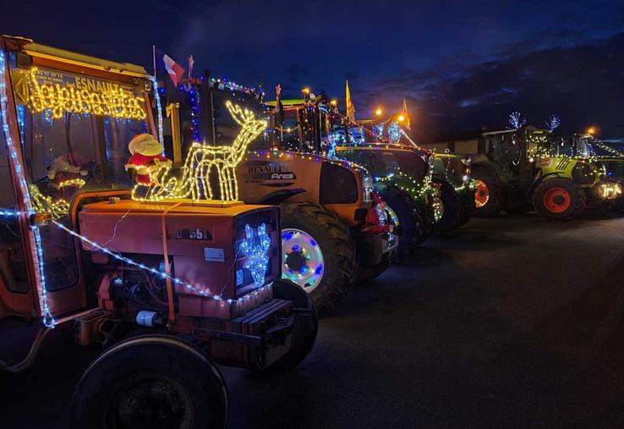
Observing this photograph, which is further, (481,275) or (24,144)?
(481,275)

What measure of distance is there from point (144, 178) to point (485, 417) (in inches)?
127

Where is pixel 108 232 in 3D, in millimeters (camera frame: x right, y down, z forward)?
(-1477, 129, 3311)

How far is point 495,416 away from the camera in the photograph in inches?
131

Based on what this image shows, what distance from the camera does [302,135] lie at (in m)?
6.89

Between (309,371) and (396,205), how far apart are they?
4.43m

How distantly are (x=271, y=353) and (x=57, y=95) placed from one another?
8.43 feet

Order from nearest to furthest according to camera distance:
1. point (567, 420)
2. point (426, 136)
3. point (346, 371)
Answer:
point (567, 420), point (346, 371), point (426, 136)

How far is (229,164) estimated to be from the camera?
4211 mm

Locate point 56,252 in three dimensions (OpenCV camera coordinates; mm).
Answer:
(-1941, 289, 3459)

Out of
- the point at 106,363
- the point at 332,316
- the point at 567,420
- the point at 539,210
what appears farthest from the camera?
the point at 539,210

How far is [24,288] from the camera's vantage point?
3484 mm

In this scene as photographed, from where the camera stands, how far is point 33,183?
3389 millimetres

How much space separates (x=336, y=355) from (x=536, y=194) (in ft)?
38.8

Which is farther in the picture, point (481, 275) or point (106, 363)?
point (481, 275)

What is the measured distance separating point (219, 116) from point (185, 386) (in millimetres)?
3509

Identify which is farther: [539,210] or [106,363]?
[539,210]

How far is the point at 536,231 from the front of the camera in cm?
1168

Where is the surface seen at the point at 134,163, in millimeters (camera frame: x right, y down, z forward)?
(-1461, -417, 3742)

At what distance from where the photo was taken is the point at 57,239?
3.46m

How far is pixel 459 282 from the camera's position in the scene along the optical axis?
6.95 m

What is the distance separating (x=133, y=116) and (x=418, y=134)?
114 ft

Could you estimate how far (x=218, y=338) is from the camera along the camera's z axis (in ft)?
10.1
